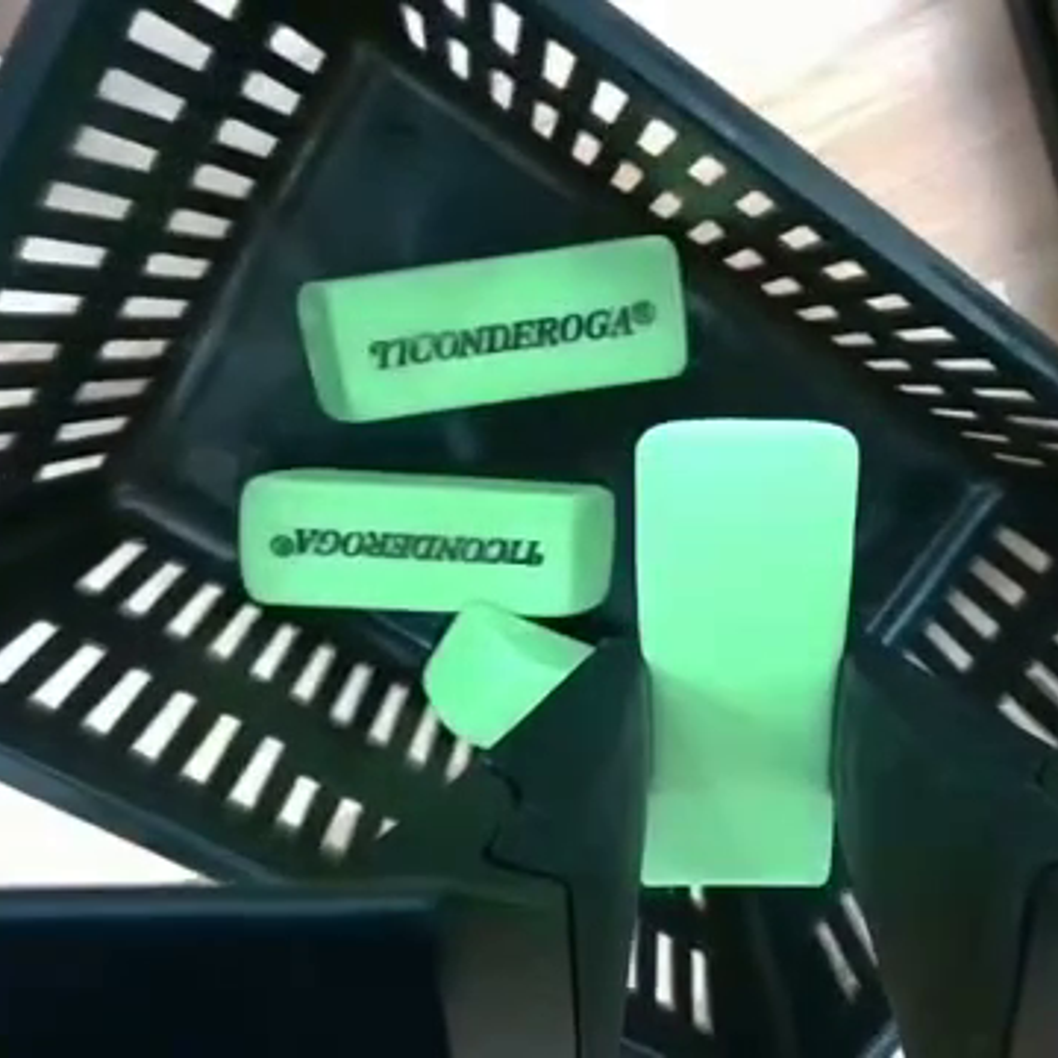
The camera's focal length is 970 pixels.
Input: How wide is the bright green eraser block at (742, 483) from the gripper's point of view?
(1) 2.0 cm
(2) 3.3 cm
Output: (1)
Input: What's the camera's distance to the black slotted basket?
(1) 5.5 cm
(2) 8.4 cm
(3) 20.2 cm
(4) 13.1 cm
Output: (4)
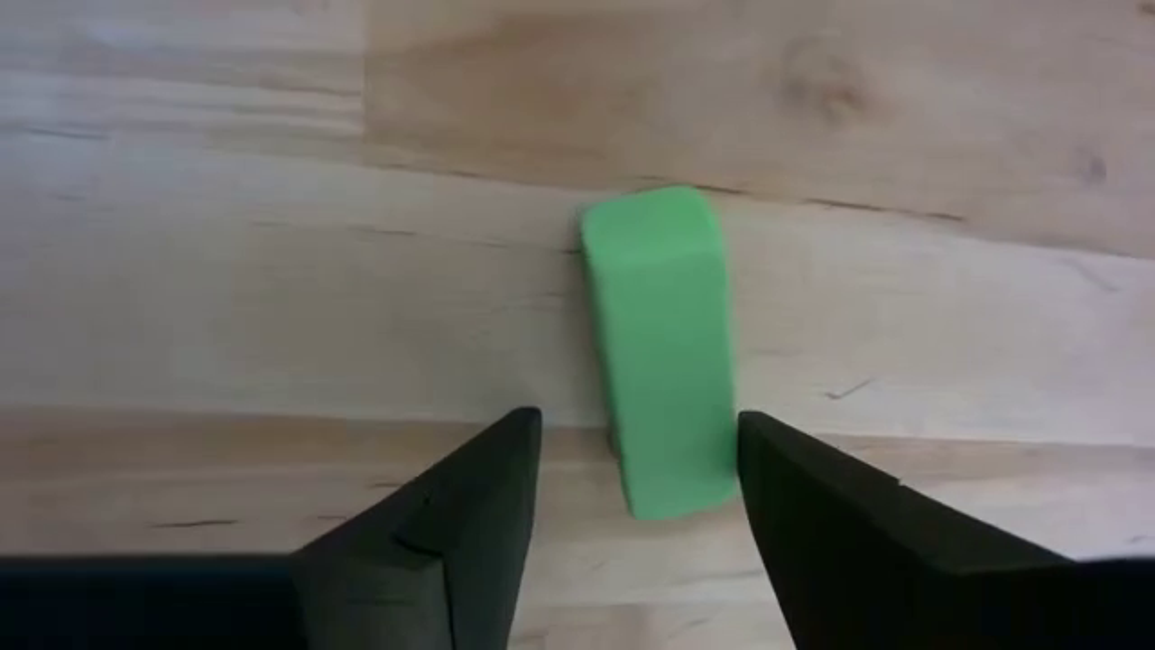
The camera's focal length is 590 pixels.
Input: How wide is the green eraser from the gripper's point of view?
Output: 2.1 cm
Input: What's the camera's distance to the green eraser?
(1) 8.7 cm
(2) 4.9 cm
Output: (1)
